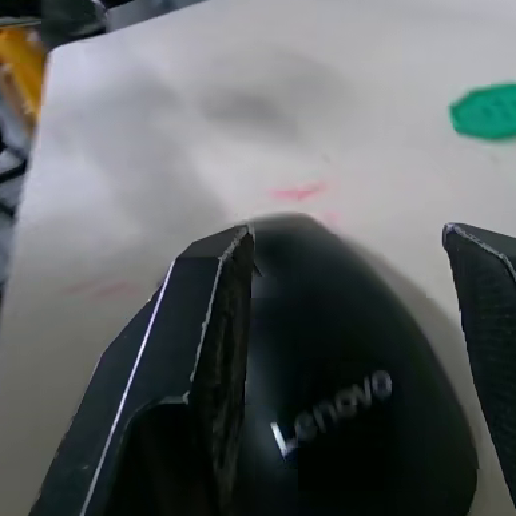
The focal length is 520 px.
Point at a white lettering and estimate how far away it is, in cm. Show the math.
Pixel: (334, 408)
Endpoints: (276, 442), (391, 381)
Size in pixels = √((391 - 276)² + (442 - 381)²) = 130 px
True size ≈ 2.9 cm
Distance = focal length · true size / size in pixels = 520 · 2.9 / 130 = 11.6 cm
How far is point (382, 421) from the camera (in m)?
0.11
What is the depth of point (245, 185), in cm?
24.5
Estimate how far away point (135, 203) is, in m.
0.26
